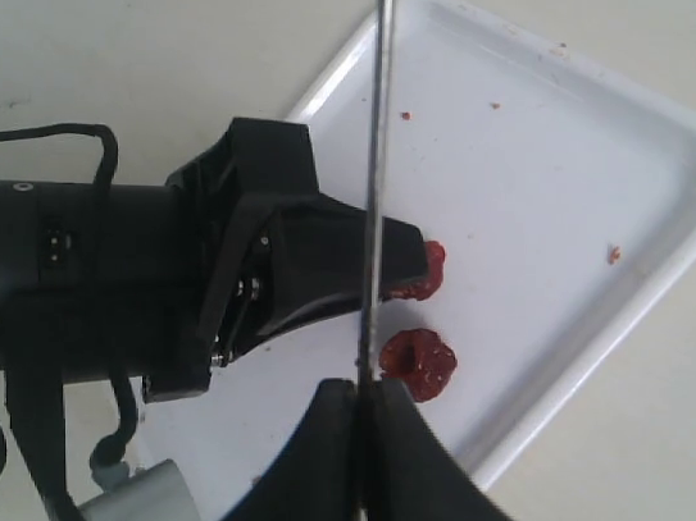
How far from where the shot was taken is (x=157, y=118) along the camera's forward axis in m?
0.396

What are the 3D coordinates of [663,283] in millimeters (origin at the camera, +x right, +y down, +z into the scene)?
(104, 8, 208)

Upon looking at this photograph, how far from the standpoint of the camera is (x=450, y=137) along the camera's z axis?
0.900 ft

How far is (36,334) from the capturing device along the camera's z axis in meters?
0.178

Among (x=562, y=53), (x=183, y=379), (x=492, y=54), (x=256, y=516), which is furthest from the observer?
(x=492, y=54)

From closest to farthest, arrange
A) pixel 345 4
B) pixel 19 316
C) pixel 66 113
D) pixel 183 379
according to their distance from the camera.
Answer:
pixel 19 316 < pixel 183 379 < pixel 345 4 < pixel 66 113

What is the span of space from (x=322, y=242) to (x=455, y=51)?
134mm

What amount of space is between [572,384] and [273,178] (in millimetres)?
122

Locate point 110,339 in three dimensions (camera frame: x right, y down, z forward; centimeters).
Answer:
(-7.0, 2.4, 19.0)

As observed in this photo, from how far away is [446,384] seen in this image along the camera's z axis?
23.3 centimetres

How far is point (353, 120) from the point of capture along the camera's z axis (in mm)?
308

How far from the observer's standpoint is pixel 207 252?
7.45 inches

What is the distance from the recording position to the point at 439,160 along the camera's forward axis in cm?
27.4

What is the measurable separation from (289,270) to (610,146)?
0.432 feet

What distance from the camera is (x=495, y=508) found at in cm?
7.7

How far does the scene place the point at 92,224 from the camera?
0.189 metres

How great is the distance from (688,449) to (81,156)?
1.270 ft

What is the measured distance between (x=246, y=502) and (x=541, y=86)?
8.94 inches

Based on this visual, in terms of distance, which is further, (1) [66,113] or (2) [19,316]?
(1) [66,113]

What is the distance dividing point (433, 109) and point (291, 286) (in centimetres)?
12.8

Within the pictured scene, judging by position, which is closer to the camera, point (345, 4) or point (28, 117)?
point (345, 4)

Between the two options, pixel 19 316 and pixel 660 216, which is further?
pixel 660 216

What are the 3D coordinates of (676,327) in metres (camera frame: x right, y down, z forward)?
(0.108, 0.022, 0.208)
